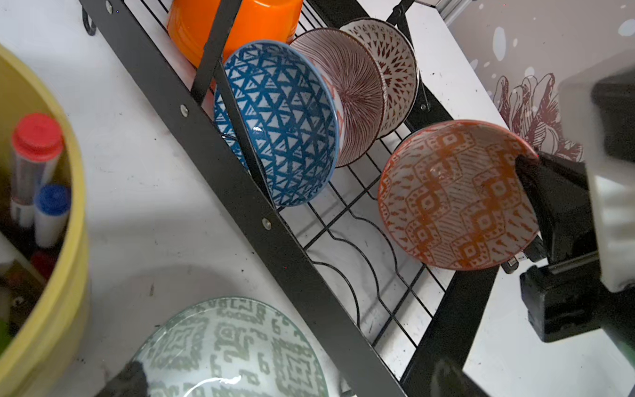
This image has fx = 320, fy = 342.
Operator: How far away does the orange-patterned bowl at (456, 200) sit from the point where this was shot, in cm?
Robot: 30 cm from the camera.
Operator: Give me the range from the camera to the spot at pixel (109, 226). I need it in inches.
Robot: That's 8 in.
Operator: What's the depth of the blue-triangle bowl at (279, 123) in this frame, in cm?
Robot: I'd say 28 cm.
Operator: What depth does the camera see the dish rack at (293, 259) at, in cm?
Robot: Looks like 21 cm.
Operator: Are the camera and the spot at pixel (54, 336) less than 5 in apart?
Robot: yes
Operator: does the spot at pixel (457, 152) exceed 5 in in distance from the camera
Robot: yes
